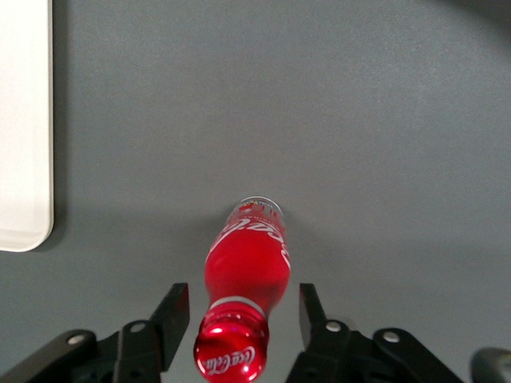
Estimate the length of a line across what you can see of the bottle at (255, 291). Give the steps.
True span ≈ 4.1 cm
Endpoints: (206, 285), (282, 295)
Span in the image = sqrt((282 - 206)^2 + (295 - 285)^2) = 77 px
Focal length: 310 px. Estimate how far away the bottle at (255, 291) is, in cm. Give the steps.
Distance from the camera = focal length * true span / span in the image = 310 * 4.1 / 77 = 16.5 cm
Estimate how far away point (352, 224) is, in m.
0.293
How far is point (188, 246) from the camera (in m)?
0.299
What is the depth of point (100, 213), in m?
0.295
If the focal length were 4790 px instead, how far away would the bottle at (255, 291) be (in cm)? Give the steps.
Distance from the camera = focal length * true span / span in the image = 4790 * 4.1 / 77 = 255.1 cm
